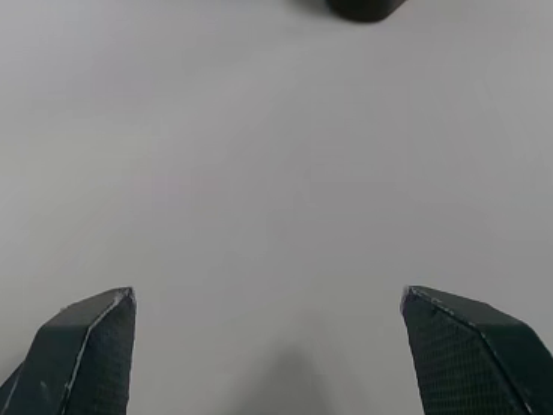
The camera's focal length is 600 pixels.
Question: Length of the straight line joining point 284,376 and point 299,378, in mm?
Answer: 3 mm

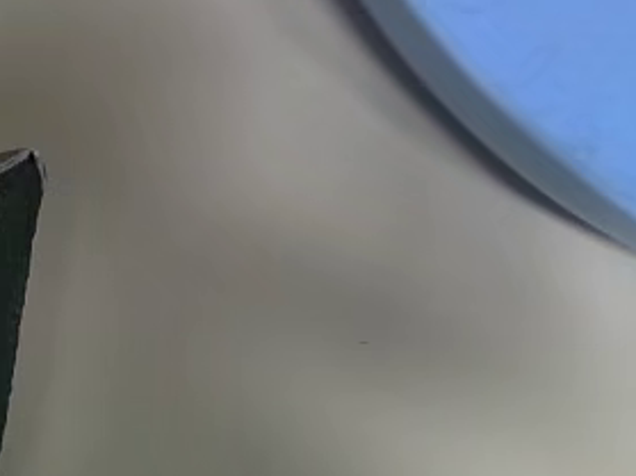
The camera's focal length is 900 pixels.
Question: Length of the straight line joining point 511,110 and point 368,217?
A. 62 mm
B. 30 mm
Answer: B

